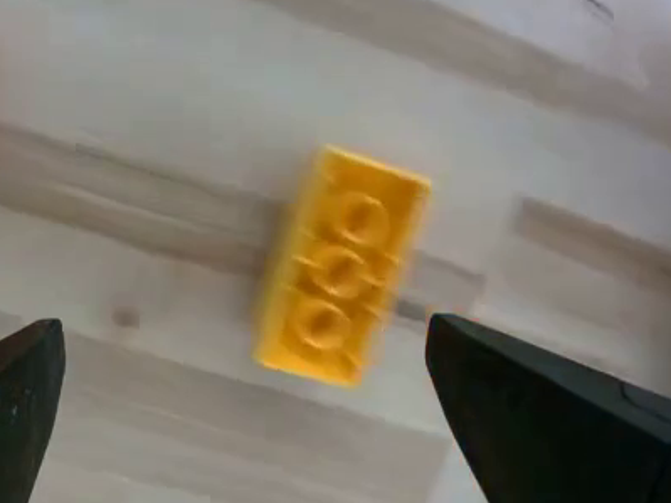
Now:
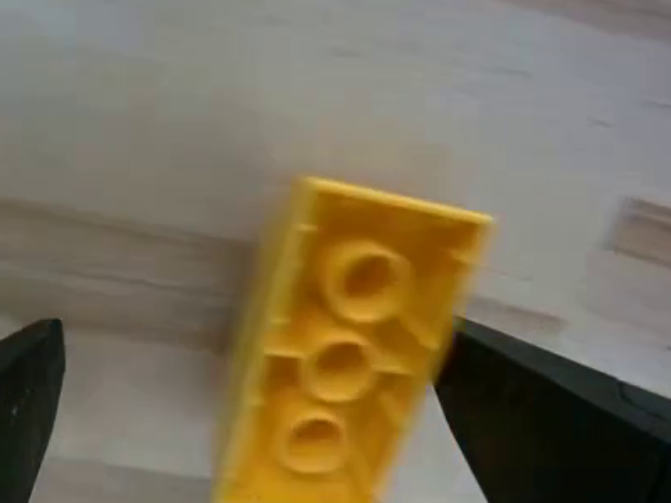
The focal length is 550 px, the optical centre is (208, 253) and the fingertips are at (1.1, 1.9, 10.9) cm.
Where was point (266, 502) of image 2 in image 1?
[287, 366]
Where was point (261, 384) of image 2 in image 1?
[291, 280]
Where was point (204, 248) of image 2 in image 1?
[250, 203]
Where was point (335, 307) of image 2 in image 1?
[342, 233]
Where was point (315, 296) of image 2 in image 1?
[329, 226]
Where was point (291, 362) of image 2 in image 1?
[311, 268]
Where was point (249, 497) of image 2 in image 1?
[276, 361]
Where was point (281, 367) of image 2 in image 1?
[304, 269]
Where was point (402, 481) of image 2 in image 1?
[377, 390]
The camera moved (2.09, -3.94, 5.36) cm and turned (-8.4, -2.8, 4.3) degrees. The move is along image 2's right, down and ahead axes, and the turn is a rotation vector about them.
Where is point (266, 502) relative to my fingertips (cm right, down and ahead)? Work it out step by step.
In image 1: (287, 366)
Lens distortion: small
Without the rotation = (287, 366) rotated by (8.4, 2.8, -4.3) degrees = (318, 277)
Disparity in y = 277 - 502 = -225 px
Pixels from centre = 277 - 253 = 24 px
Depth = (focal length × move down - pixels from centre × move ahead) / disparity = (550 × (-3.94) - 24 × 5.36) / (-225) = (-2167 - 128.64) / (-225) = -2295.64 / (-225) = 10.2 cm
Right of the camera = (x - centre x) × depth / focal length = (266 - 208) × 10.2 / 550 = 1.1 cm
Down from the camera = (y - centre y) × depth / focal length = (502 - 253) × 10.2 / 550 = 4.6 cm
From the fingertips = (right, down, depth) - fingertips = (1.1, 4.6, 10.2) - (1.1, 1.9, 10.9) = (0.0, 2.7, -0.7) cm
Would the fingertips close on that exact spot? no
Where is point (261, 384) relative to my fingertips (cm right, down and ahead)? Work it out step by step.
In image 1: (291, 280)
Lens distortion: small
Without the rotation = (291, 280) rotated by (8.4, 2.8, -4.3) degrees = (318, 192)
Disparity in y = 192 - 384 = -192 px
Pixels from centre = 192 - 253 = -61 px
Depth = (focal length × move down - pixels from centre × move ahead) / disparity = (550 × (-3.94) - (-61) × 5.36) / (-192) = (-2167 - (-326.96)) / (-192) = -1840.04 / (-192) = 9.6 cm
Right of the camera = (x - centre x) × depth / focal length = (261 - 208) × 9.6 / 550 = 0.9 cm
Down from the camera = (y - centre y) × depth / focal length = (384 - 253) × 9.6 / 550 = 2.3 cm
From the fingertips = (right, down, depth) - fingertips = (0.9, 2.3, 9.6) - (1.1, 1.9, 10.9) = (-0.2, 0.4, -1.3) cm
Would the fingertips close on that exact spot? yes
